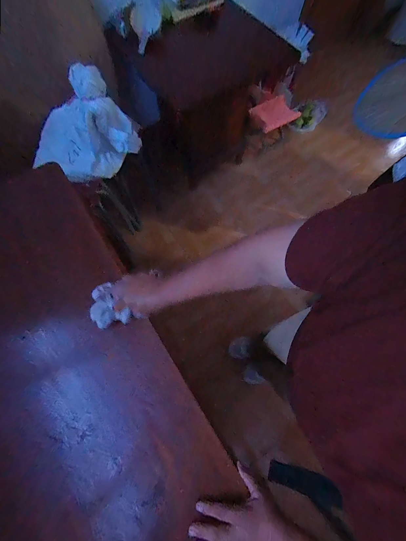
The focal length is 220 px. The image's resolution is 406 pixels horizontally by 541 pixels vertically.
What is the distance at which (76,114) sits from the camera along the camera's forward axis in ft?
2.460

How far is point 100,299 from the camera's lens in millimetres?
459

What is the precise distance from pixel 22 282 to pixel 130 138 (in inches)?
23.24

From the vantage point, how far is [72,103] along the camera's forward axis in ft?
2.420

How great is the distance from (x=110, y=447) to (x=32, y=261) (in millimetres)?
468

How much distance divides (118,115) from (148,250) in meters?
0.749

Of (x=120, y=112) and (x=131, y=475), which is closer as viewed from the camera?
(x=131, y=475)

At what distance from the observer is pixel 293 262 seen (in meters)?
0.284

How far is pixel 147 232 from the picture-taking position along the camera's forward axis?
1.295m

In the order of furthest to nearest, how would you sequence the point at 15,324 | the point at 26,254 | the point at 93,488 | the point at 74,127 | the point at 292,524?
the point at 74,127 > the point at 26,254 > the point at 15,324 > the point at 93,488 > the point at 292,524

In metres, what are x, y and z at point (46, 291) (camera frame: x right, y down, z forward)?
(-0.412, 0.056, 0.572)

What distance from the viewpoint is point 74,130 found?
2.552 ft

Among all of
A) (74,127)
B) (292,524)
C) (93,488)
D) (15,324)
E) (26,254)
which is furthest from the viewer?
(74,127)

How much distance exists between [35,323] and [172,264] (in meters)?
0.952

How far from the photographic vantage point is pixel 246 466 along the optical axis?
0.401m

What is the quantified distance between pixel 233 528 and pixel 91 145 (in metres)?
1.087

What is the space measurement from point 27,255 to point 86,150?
0.488 m

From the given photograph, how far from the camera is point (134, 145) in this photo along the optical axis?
2.624 ft

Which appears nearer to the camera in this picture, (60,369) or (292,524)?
(292,524)

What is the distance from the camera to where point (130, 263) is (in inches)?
52.54

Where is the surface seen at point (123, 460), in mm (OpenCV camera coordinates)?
(-152, 364, 417)

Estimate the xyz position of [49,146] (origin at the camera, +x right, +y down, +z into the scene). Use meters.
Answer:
(-0.562, -0.454, 0.797)

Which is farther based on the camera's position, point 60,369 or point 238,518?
point 60,369
